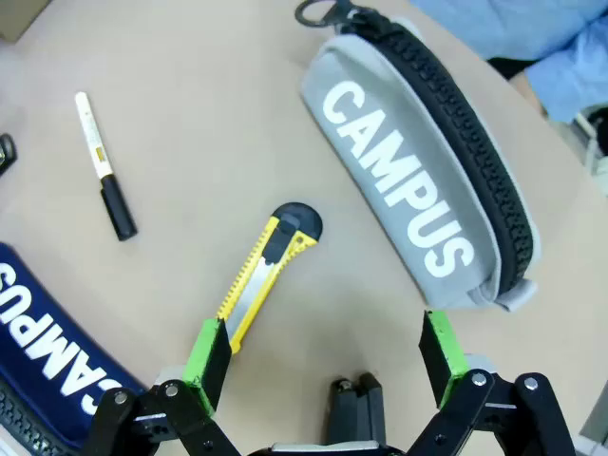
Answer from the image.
larger camera distance the surface at column 417, row 113 or the surface at column 98, row 19: The surface at column 98, row 19.
closer to viewer the surface at column 321, row 166 vs the surface at column 517, row 230: The surface at column 517, row 230.
measured depth of the surface at column 381, row 215: 25 cm.
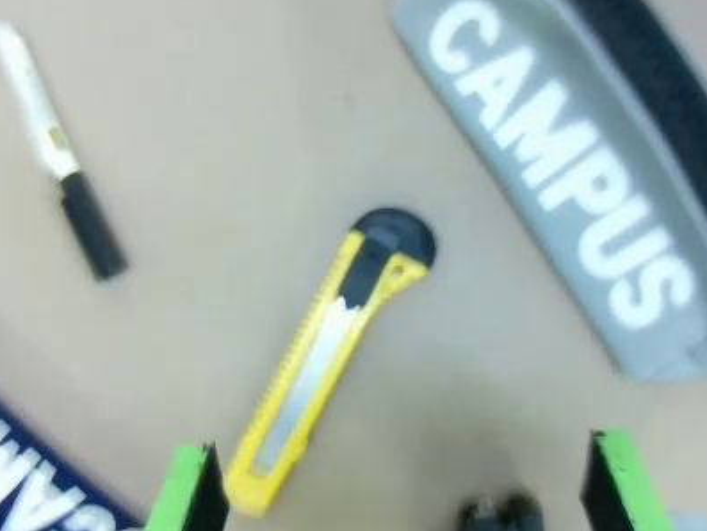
measured depth of the surface at column 524, row 187: 27 cm.
